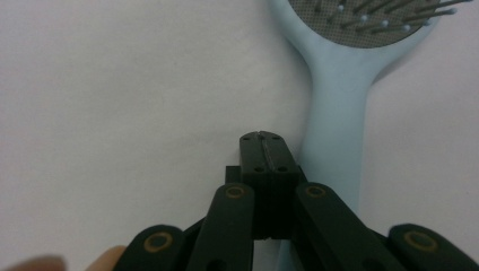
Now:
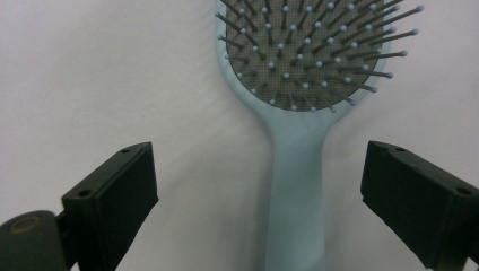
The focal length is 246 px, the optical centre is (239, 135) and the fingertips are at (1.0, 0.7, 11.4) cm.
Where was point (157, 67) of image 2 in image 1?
[196, 10]
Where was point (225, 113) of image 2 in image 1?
[264, 60]
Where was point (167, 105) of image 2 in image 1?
[203, 51]
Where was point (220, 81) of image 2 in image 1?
[265, 18]
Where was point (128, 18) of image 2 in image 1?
out of view
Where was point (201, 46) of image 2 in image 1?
out of view
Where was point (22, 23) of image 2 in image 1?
out of view
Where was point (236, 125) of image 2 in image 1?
[275, 74]
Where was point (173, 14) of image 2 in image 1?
out of view
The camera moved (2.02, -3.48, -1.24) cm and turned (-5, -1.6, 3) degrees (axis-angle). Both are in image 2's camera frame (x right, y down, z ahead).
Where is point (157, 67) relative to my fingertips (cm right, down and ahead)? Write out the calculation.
Same point in image 1: (196, 10)
Lens distortion: small
With the camera's turn undone = (196, 10) rotated by (5, 1.6, -3) degrees = (194, -15)
Parallax in y = -15 − 67 = -82 px
Pixels from centre = -15 − 135 = -150 px
Depth = (focal length × move down − pixels from centre × move ahead) / parallax = (246 × (-3.48) − (-150) × (-1.24)) / (-82) = (-856.08 − 186) / (-82) = -1042.08 / (-82) = 12.7 cm
Right of the camera = (x − centre x) × depth / focal length = (157 − 239) × 12.7 / 246 = -4.2 cm
Down from the camera = (y − centre y) × depth / focal length = (67 − 135) × 12.7 / 246 = -3.5 cm
From the fingertips = (right, down, depth) − fingertips = (-4.2, -3.5, 12.7) − (1.0, 0.7, 11.4) = (-5.2, -4.2, 1.3) cm
Between the fingers? no
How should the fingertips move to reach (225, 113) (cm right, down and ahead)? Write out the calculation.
Same point in image 1: (264, 60)
Lens distortion: small
With the camera's turn undone = (264, 60) rotated by (5, 1.6, -3) degrees = (267, 34)
Parallax in y = 34 − 113 = -79 px
Pixels from centre = 34 − 135 = -101 px
Depth = (focal length × move down − pixels from centre × move ahead) / parallax = (246 × (-3.48) − (-101) × (-1.24)) / (-79) = (-856.08 − 125.24) / (-79) = -981.32 / (-79) = 12.4 cm
Right of the camera = (x − centre x) × depth / focal length = (225 − 239) × 12.4 / 246 = -0.7 cm
Down from the camera = (y − centre y) × depth / focal length = (113 − 135) × 12.4 / 246 = -1.1 cm
From the fingertips = (right, down, depth) − fingertips = (-0.7, -1.1, 12.4) − (1.0, 0.7, 11.4) = (-1.7, -1.8, 1.0) cm
Between the fingers? no
